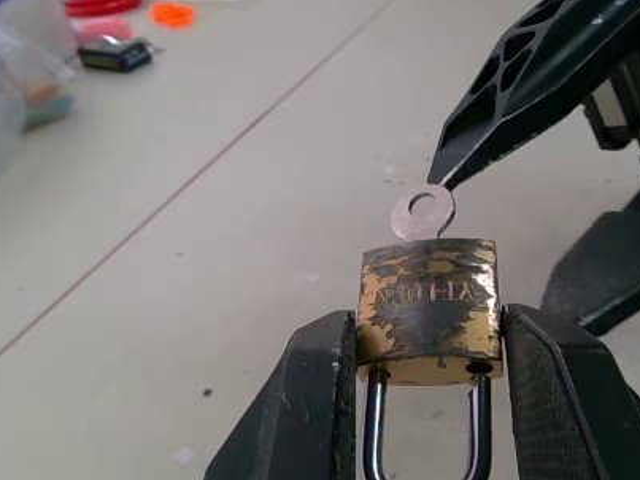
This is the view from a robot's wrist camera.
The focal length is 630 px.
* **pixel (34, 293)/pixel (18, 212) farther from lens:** pixel (18, 212)
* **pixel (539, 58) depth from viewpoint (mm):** 126
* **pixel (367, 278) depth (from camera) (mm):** 107
